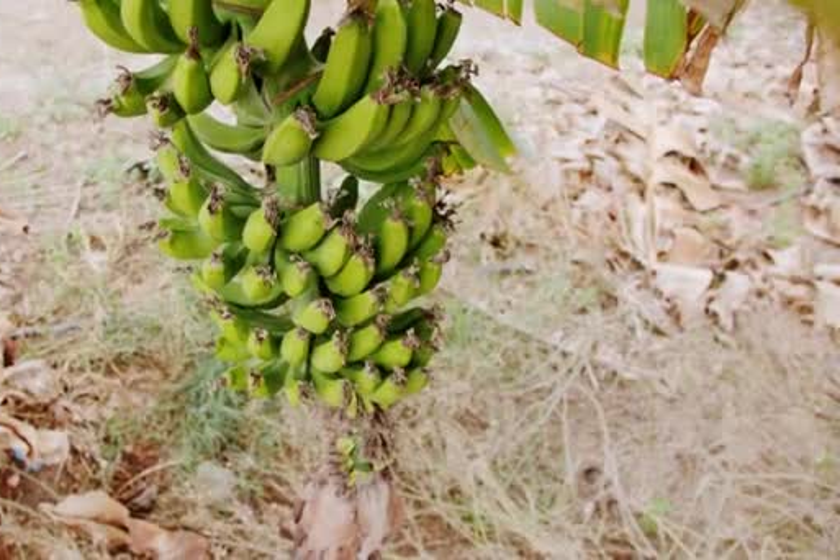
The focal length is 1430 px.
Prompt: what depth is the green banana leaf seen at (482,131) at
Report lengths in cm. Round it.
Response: It's 225 centimeters away.

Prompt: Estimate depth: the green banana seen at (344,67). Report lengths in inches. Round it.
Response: 77 inches from the camera.

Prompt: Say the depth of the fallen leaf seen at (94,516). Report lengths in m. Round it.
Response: It's about 2.93 meters away.

